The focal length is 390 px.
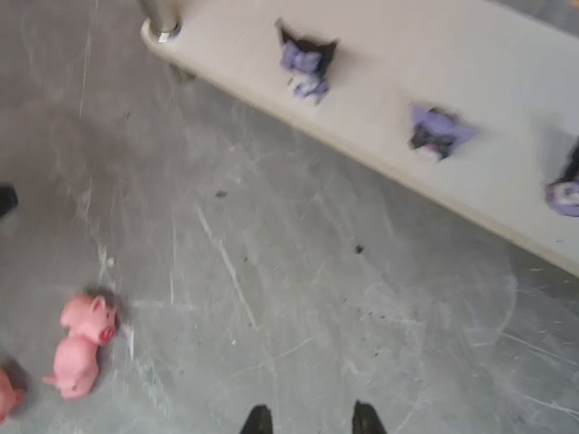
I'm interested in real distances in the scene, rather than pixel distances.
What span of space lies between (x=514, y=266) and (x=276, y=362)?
230mm

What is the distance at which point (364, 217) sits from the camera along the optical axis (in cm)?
37.3

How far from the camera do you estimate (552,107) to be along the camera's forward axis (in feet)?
1.06

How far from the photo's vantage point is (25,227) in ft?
1.29

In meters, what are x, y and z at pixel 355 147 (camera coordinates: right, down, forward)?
(0.056, -0.056, 0.325)

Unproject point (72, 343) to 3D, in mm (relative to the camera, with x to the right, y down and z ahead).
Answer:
(-176, 96, 333)

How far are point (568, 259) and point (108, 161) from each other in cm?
42.3

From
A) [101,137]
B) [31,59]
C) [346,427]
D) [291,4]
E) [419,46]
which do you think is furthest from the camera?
[31,59]

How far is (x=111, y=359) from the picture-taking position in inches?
13.83

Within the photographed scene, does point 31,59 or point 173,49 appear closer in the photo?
point 173,49

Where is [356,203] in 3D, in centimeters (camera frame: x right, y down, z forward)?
(6.6, -1.3, 37.8)

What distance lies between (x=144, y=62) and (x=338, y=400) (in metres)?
0.39

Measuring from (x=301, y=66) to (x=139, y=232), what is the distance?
21.4 centimetres

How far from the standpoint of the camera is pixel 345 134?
328 millimetres

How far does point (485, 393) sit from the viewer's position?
32.0cm

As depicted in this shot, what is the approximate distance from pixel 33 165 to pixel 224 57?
0.23 metres

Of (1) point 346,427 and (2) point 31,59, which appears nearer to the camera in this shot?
(1) point 346,427

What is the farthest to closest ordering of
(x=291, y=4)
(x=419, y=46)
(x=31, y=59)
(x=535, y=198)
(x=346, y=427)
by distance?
(x=31, y=59) → (x=291, y=4) → (x=419, y=46) → (x=346, y=427) → (x=535, y=198)

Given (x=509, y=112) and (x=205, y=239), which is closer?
(x=509, y=112)

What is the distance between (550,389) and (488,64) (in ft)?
0.88

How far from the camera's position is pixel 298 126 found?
34.4cm

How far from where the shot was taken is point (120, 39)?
0.46 m

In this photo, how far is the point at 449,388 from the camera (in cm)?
32.3
